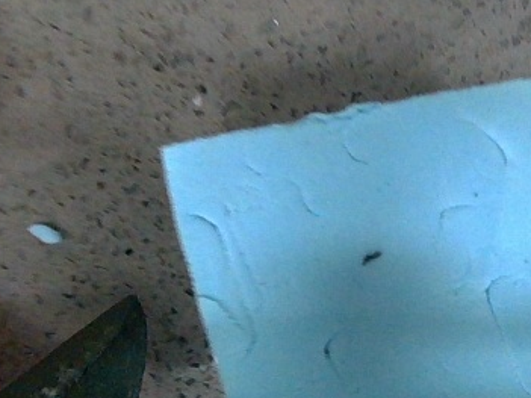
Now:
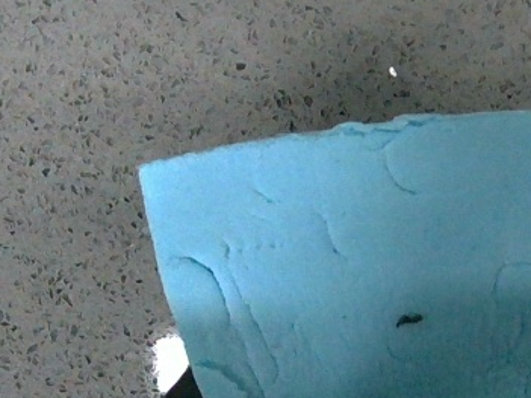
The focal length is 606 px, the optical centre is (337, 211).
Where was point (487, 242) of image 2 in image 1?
moved
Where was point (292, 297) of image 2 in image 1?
moved
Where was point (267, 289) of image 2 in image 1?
moved
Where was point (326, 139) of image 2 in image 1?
moved
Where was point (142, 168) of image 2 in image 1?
moved
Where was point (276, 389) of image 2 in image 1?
moved
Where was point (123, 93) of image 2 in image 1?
out of view
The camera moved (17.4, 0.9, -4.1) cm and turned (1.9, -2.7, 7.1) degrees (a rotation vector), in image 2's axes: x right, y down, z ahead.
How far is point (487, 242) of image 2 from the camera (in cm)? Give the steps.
Match in image 1: it moved, so can't triangulate
Depth ≈ 6.9 cm
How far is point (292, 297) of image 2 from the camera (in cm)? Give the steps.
Match in image 1: it moved, so can't triangulate
Depth ≈ 7.0 cm
